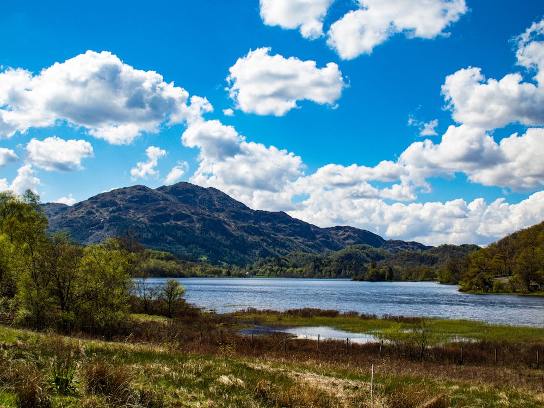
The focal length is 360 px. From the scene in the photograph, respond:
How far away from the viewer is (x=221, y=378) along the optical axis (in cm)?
1506

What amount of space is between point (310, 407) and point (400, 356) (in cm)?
3096

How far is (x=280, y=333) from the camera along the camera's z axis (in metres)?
54.0

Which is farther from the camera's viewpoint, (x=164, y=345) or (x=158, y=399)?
(x=164, y=345)

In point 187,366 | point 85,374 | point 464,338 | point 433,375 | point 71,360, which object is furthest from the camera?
point 464,338

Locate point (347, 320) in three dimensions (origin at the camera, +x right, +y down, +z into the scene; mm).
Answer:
(14649, 22668, 71014)

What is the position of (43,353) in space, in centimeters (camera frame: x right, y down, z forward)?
(-963, 628, 1509)

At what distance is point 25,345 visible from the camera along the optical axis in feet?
52.6

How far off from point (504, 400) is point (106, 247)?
5548cm

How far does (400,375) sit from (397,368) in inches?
233

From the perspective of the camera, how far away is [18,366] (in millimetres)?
10964

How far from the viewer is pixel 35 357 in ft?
46.4

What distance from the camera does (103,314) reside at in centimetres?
3967

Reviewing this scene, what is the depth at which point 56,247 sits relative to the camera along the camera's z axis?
131 ft

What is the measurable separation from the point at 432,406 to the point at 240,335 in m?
39.8

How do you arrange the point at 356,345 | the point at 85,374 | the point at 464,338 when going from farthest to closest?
the point at 464,338 → the point at 356,345 → the point at 85,374

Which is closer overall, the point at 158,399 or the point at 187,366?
the point at 158,399

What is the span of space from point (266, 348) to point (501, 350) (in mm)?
26352

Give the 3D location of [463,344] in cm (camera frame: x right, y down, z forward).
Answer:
(2293, 1683, 4397)

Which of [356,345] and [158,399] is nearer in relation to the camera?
[158,399]

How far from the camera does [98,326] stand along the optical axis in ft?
131

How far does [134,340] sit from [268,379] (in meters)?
24.0

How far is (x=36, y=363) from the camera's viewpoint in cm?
1253
